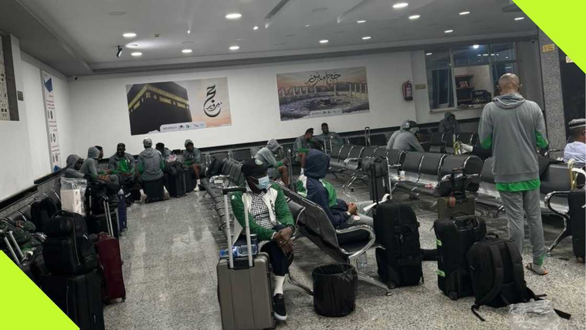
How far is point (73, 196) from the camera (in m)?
5.539
